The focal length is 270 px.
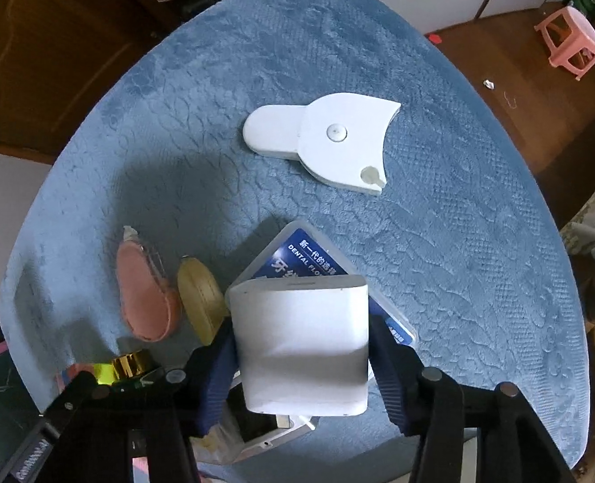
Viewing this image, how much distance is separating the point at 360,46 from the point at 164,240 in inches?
7.25

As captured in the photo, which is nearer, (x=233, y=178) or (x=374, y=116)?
(x=374, y=116)

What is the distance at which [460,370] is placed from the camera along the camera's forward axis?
14.1 cm

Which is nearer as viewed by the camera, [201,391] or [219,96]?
[201,391]

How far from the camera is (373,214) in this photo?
0.149m

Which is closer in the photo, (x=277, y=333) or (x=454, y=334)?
(x=277, y=333)

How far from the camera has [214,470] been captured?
0.170 meters

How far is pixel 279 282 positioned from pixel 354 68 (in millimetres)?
140

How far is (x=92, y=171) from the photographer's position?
0.180m

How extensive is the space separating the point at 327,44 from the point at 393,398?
19.8cm

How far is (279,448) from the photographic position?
161 millimetres

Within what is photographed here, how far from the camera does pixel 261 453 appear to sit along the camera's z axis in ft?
0.534

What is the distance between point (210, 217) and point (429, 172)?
134mm

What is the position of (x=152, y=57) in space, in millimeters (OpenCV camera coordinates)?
(-123, -156, 170)

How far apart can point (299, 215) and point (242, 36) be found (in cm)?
14.3

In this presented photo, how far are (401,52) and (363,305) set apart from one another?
0.164m

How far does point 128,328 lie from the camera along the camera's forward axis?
17.6cm

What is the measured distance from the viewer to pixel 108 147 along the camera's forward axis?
0.176 m

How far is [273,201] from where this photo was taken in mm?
157

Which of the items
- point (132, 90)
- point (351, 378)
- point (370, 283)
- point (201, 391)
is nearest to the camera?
point (201, 391)

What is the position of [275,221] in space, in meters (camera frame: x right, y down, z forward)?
(-0.013, -0.011, 0.157)

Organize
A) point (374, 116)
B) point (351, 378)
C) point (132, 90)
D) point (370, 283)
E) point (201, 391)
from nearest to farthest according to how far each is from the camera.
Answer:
point (201, 391), point (351, 378), point (374, 116), point (370, 283), point (132, 90)

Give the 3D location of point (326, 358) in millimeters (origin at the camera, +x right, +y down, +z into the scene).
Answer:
(10, 41, 91)
